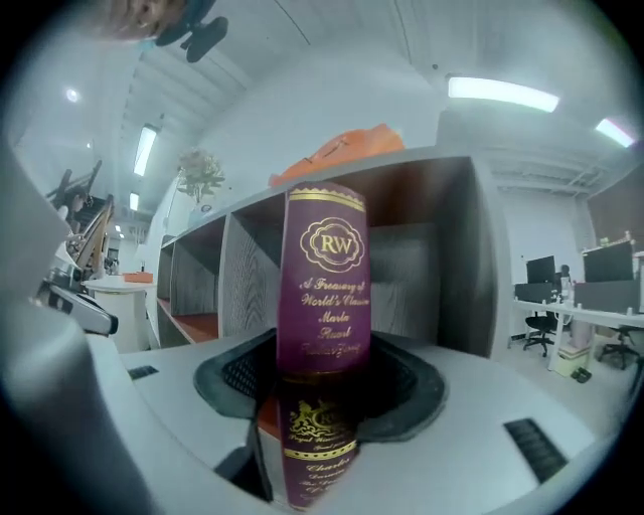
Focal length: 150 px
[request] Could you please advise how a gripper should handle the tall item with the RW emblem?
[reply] Please grip it gently by its sides with even pressure and keep it upright, so its printed surface isn't scuffed.
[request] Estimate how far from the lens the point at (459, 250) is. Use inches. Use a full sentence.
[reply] Seen from the camera, the point at (459, 250) lies at a depth of 4.4 inches.
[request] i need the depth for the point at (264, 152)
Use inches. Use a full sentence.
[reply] The camera's distance to the point at (264, 152) comes out to 15.8 inches.
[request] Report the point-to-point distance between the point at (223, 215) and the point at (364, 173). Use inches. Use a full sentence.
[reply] Between the point at (223, 215) and the point at (364, 173), the distance is 7.5 inches.
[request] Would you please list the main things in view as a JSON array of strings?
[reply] ["purple item with gold lettering", "grey shelving unit", "orange item on top of the shelving", "flowers", "desks", "monitors", "office chairs", "ceiling lights"]
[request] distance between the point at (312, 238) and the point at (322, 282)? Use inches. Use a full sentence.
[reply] The distance of the point at (312, 238) from the point at (322, 282) is about 0.9 inches.
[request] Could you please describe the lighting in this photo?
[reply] The room is brightly lit by white ceiling lights, some of which look overexposed.
